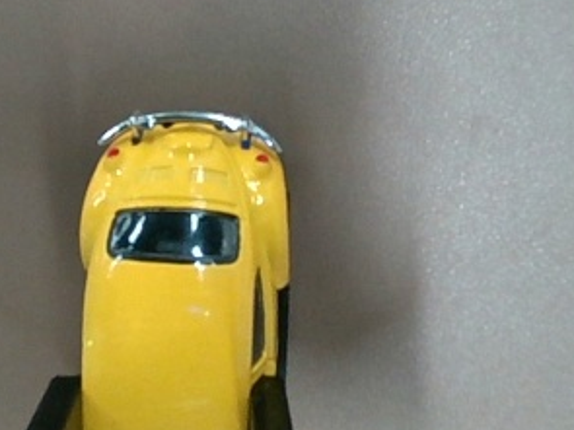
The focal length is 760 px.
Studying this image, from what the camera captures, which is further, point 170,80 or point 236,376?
point 170,80

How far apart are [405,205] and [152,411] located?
2.85 inches

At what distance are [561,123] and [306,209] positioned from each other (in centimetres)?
6.0

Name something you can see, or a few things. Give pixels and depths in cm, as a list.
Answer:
- car [176, 302]: 14.3 cm

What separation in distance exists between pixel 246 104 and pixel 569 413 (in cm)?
10.3

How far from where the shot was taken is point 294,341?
0.18 metres

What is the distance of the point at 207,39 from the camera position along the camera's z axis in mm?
169

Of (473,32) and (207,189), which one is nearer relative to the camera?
(207,189)

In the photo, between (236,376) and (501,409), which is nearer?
(236,376)

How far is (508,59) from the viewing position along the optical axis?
169 mm

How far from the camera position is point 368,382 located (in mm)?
185

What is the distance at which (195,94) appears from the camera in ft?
0.56

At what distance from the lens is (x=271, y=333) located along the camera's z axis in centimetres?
15.9

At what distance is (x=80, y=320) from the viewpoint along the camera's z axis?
183 millimetres

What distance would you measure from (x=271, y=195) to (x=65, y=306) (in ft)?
0.21

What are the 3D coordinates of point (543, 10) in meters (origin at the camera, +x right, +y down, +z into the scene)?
(0.056, -0.045, 0.167)

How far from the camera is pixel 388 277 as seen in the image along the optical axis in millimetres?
180

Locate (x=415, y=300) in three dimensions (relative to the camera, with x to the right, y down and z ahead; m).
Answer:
(0.029, 0.019, 0.181)
